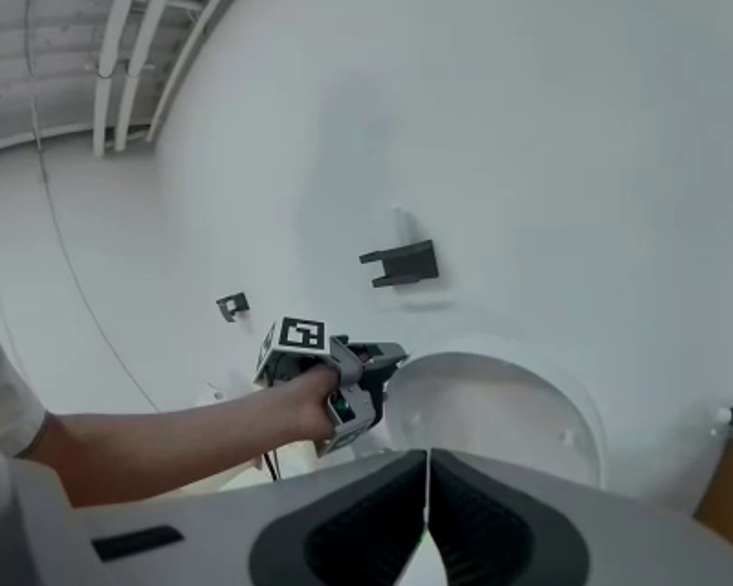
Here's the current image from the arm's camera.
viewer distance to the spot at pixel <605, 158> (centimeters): 36.7
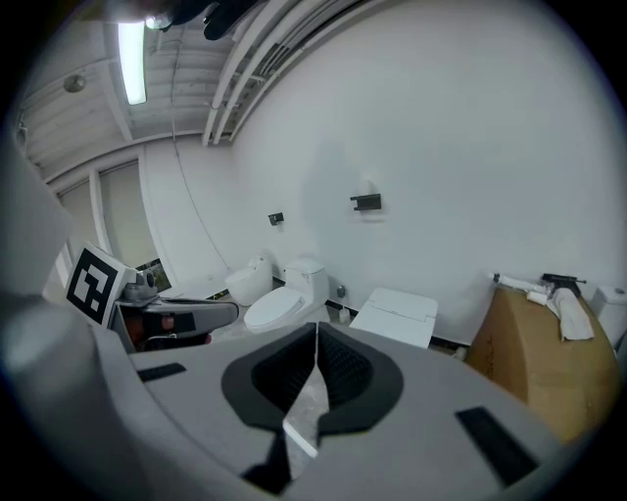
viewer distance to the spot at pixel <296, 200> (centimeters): 140.4
